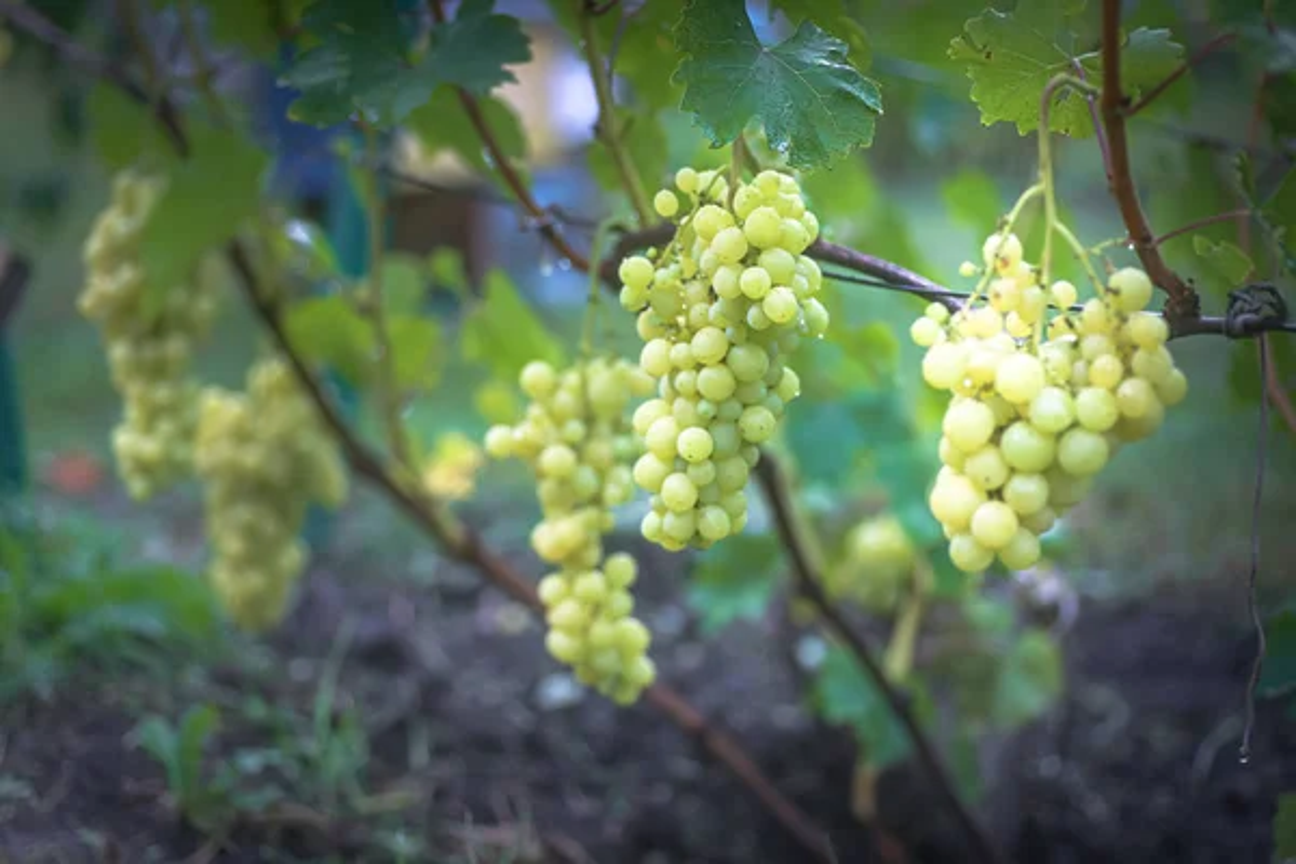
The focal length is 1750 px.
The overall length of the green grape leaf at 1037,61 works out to 4.2 inches.
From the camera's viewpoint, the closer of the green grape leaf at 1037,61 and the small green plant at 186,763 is the green grape leaf.
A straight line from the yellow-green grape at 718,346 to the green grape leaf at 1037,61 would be 8.2 inches long.
